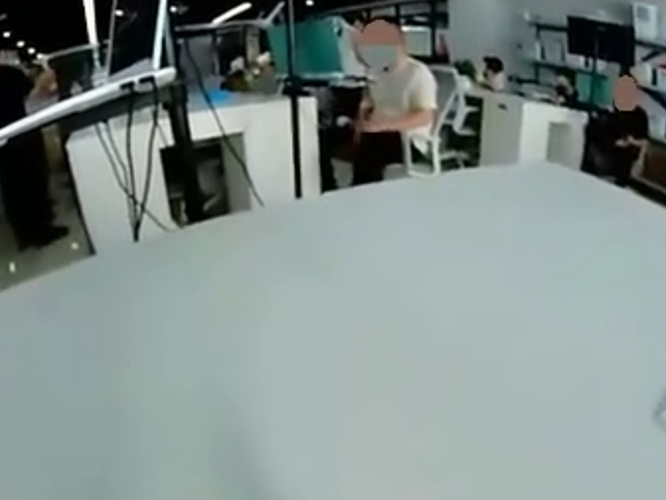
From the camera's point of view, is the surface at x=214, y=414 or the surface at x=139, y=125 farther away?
surface at x=139, y=125

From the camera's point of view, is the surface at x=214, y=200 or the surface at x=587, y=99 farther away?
surface at x=587, y=99

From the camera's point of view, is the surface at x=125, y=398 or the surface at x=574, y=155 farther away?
surface at x=574, y=155

